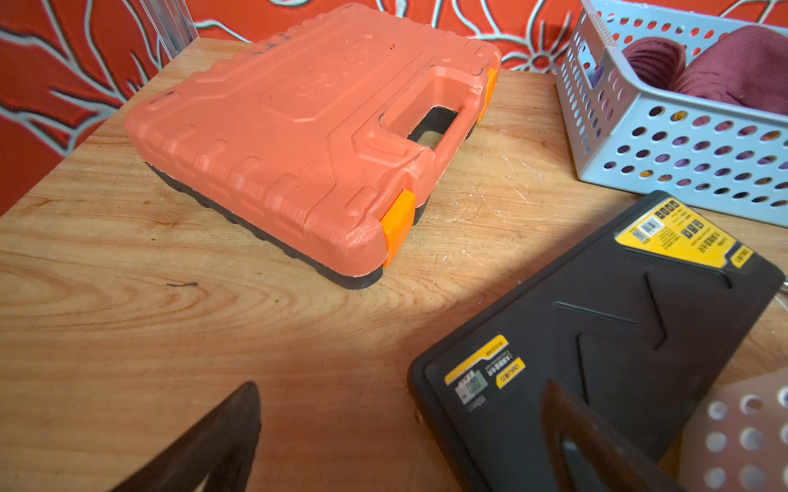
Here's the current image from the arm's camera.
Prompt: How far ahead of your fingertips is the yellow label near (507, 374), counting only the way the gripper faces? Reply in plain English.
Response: Looking down the gripper's axis, the fingertips are behind the yellow label near (507, 374) by 1.1 in.

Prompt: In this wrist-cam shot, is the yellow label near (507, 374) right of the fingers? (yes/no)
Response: yes

